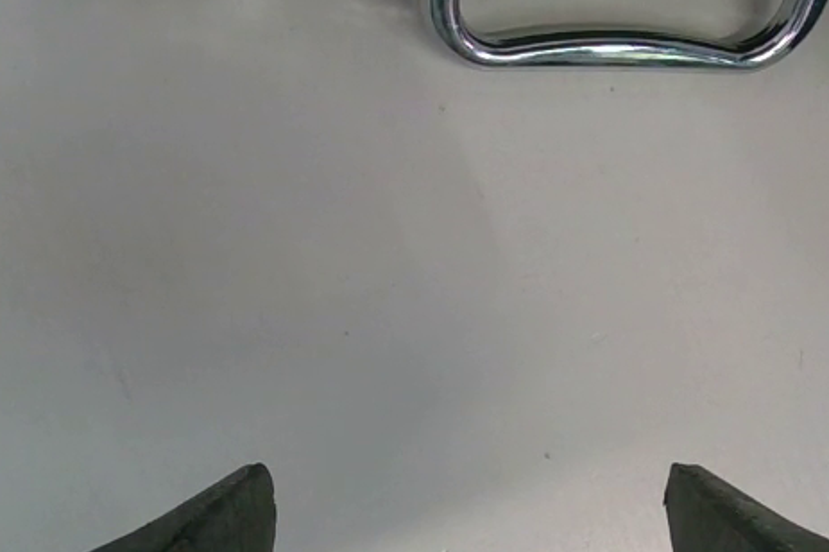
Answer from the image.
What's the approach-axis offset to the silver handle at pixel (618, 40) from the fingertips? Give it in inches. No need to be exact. 5 in
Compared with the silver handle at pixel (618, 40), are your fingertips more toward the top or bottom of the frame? bottom
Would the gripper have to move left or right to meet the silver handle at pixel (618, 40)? right
